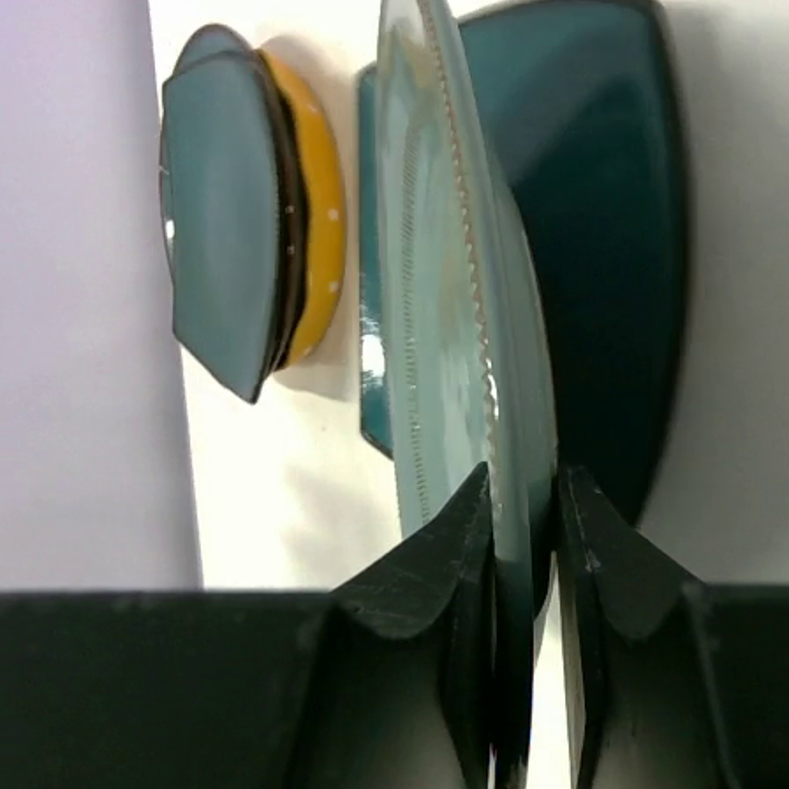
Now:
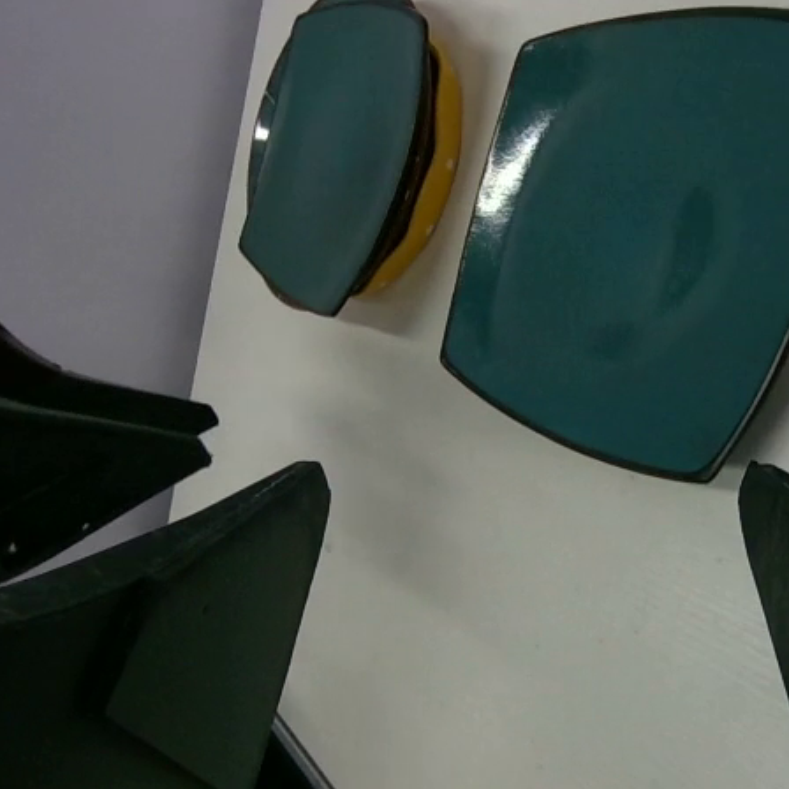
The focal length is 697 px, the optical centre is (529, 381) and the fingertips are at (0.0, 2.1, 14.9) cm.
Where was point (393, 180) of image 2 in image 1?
[274, 237]
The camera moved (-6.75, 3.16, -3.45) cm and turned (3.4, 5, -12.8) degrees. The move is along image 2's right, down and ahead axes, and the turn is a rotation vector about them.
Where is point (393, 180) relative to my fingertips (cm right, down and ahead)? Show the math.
Match in image 1: (274, 237)
Lens distortion: small
Corrected for the turn = (274, 237) rotated by (-3.4, -5, 12.8) degrees = (242, 215)
Shift in x = 242 - 393 = -151 px
Pixels from centre = 242 - 529 = -287 px
Depth = (focal length * move right - pixels from centre * move ahead) / shift = (697 * (-6.75) - (-287) * (-3.45)) / (-151) = (-4704.75 - 990.15) / (-151) = -5694.9 / (-151) = 37.7 cm
Right of the camera = (x - centre x) * depth / focal length = (393 - 529) * 37.7 / 697 = -7.4 cm
Down from the camera = (y - centre y) * depth / focal length = (180 - 381) * 37.7 / 697 = -10.9 cm
Offset = (right, down, depth) - fingertips = (-7.4, -10.9, 37.7) - (0.0, 2.1, 14.9) = (-7.4, -13.0, 22.8) cm
If I closed now, would that point be between the fingertips? no
